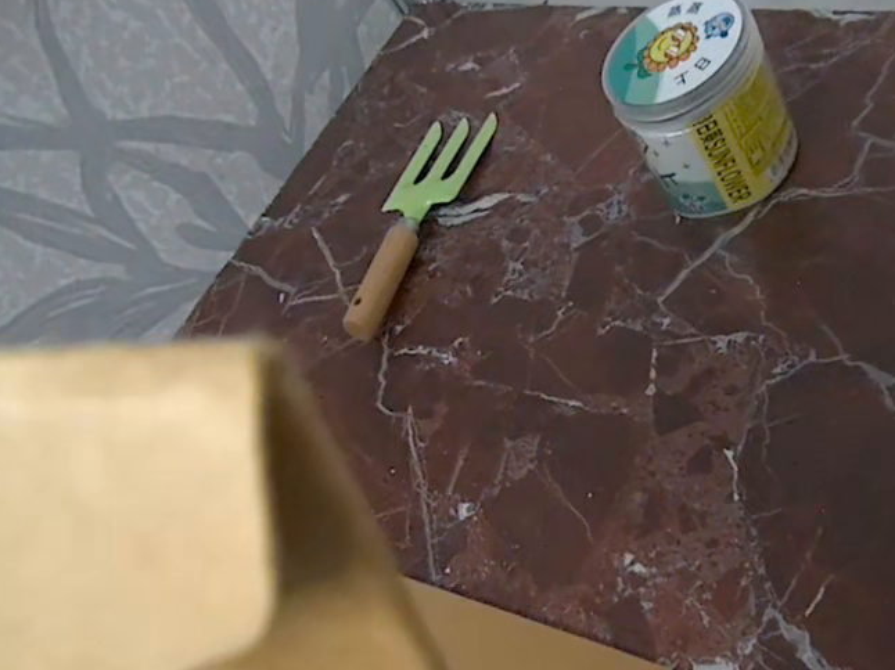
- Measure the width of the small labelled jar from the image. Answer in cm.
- 7.8 centimeters.
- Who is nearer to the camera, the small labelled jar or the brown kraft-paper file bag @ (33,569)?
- The brown kraft-paper file bag.
